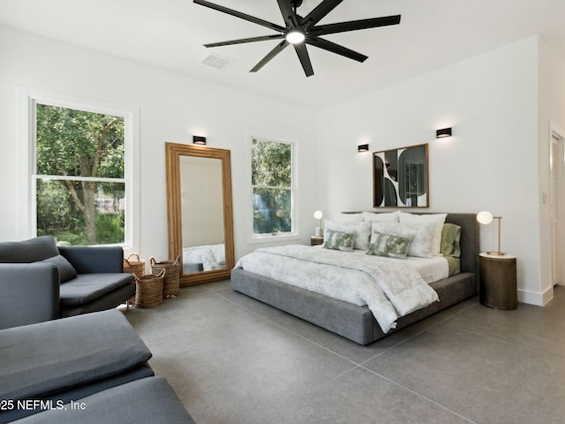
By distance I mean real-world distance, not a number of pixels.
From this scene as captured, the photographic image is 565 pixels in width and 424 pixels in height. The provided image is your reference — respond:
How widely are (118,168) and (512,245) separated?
517 cm

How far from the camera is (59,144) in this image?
3785mm

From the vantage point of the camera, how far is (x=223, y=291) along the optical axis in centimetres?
422

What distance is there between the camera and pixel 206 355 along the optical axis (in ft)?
7.86

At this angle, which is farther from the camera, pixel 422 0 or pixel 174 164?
pixel 174 164

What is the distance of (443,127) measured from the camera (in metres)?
4.21

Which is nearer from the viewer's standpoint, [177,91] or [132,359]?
[132,359]

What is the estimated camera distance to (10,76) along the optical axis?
11.3 feet

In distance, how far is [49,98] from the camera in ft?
11.9

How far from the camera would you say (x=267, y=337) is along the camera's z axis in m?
2.70

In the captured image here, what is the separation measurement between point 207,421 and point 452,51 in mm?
4567

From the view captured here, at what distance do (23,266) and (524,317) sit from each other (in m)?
4.48

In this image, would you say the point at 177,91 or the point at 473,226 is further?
the point at 177,91

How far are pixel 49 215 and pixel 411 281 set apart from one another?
13.5ft

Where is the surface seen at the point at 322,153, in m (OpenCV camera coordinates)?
(0.83, -1.21, 6.16)

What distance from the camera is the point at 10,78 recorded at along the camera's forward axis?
3435 mm

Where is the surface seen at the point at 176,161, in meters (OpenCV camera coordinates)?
(-1.56, -0.75, 4.51)

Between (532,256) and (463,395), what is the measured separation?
98.8 inches

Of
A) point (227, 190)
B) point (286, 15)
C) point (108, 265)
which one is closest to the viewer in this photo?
point (286, 15)

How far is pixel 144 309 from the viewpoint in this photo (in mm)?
3596

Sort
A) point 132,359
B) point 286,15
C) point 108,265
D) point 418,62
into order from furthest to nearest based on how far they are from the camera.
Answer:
point 418,62
point 108,265
point 286,15
point 132,359

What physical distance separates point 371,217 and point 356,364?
113 inches

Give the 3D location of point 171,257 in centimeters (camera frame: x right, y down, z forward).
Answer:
(-158, 65, 437)
